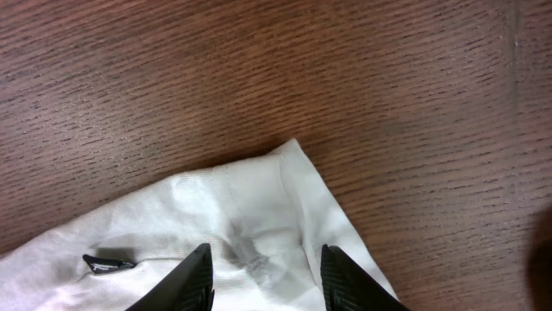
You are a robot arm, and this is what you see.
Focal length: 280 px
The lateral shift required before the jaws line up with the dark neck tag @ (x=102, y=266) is 2.9 inches to the left.
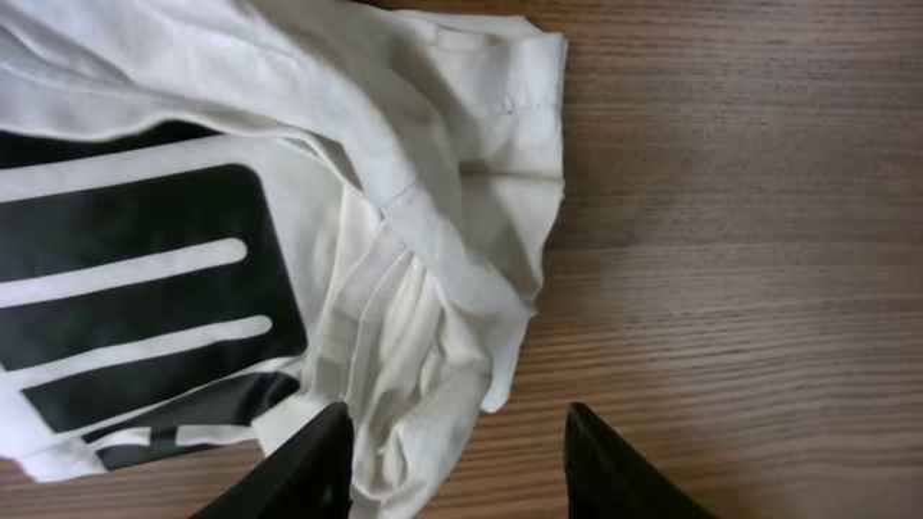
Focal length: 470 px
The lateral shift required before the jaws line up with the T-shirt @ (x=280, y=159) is 2.6 inches to the left.
